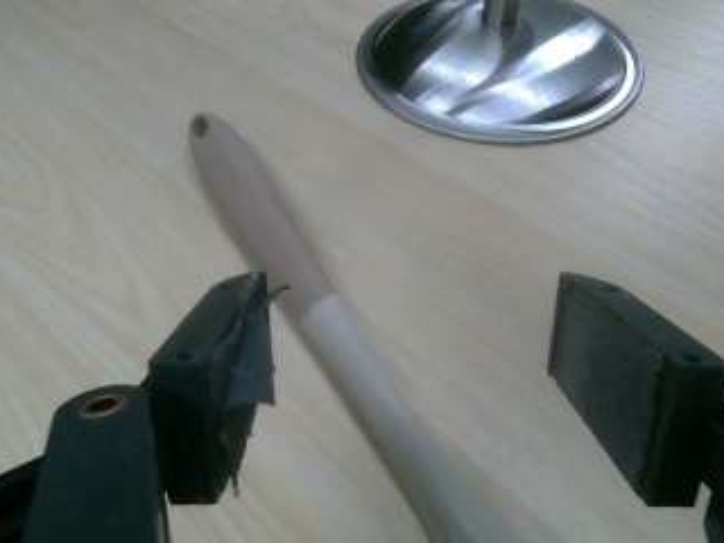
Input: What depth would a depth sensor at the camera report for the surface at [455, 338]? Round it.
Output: Approx. 16 centimetres
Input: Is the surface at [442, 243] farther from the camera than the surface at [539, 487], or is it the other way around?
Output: The surface at [442, 243]
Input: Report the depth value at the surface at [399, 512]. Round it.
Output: Approx. 14 centimetres
